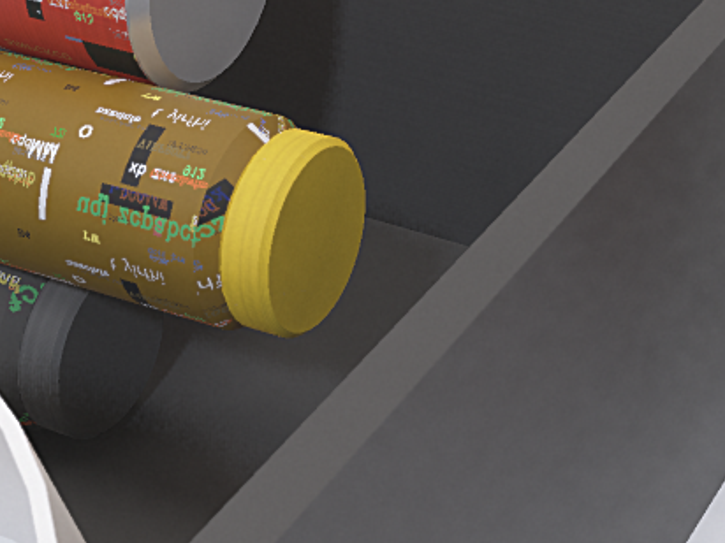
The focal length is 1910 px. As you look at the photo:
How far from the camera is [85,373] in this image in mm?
569

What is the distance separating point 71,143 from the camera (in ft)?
1.67

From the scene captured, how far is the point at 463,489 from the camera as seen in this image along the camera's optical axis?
37.4 centimetres

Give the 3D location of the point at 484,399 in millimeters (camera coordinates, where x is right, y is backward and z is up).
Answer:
(24, -371, -25)

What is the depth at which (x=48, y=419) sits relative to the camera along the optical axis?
566 mm

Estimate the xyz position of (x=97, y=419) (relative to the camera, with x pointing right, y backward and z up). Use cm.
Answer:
(-8.1, -58.2, -4.5)

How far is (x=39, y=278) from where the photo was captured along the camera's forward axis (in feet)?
1.85

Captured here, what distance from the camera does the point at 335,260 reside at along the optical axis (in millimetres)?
520

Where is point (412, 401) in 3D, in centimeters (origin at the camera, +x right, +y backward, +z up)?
(0.9, -33.8, -2.3)

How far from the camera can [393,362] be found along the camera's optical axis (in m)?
0.34

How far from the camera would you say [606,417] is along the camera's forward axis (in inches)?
17.66

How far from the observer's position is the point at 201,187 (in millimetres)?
490
